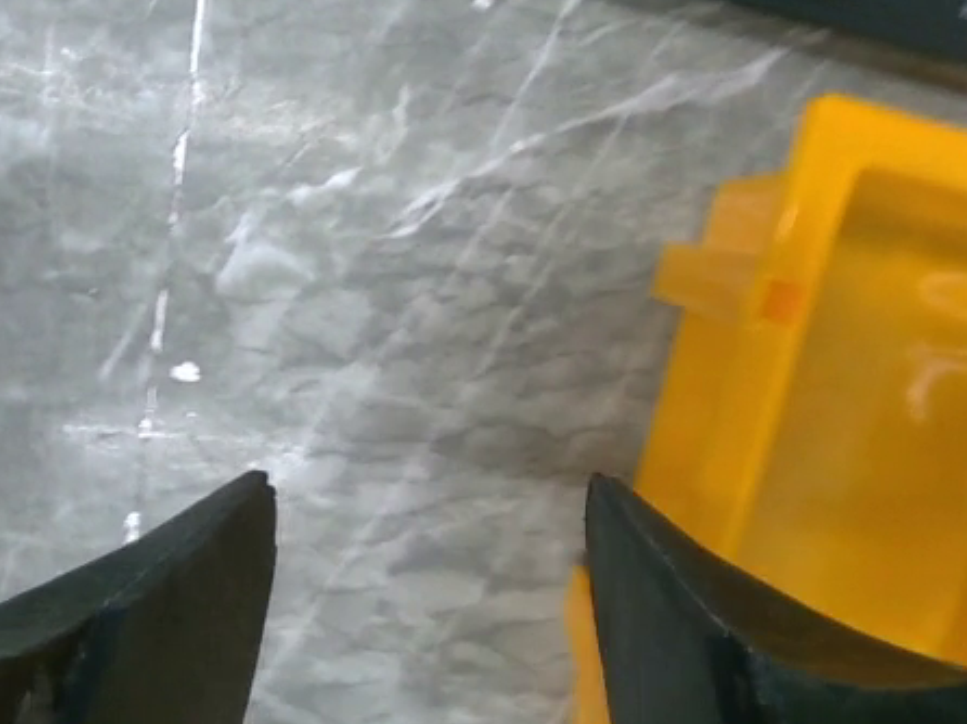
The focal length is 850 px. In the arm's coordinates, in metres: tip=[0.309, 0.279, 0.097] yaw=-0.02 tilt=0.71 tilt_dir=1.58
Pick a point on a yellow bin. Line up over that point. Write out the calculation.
Yellow bin: pixel (892, 430)
Going straight down, the gripper lands at: (450, 409)
Offset right in the picture ≈ 0.118 m
Offset up in the picture ≈ -0.007 m
Picture right, in the arm's axes = (cos(yaw), sin(yaw)) = (cos(-0.02), sin(-0.02)) = (1.000, -0.020)
Picture up, in the arm's axes = (-sin(yaw), cos(yaw)) = (0.020, 1.000)
Move = offset right · picture right + offset up · picture up = 0.118 · (1.000, -0.020) + (-0.007) · (0.020, 1.000) = (0.118, -0.009) m
New position = tip + move = (0.309, 0.279) + (0.118, -0.009) = (0.427, 0.270) m
Distance to move = √(0.118² + (-0.009)²) = 0.118 m
Lined up already (within 0.02 m)? 0.118 ≥ 0.02, so no
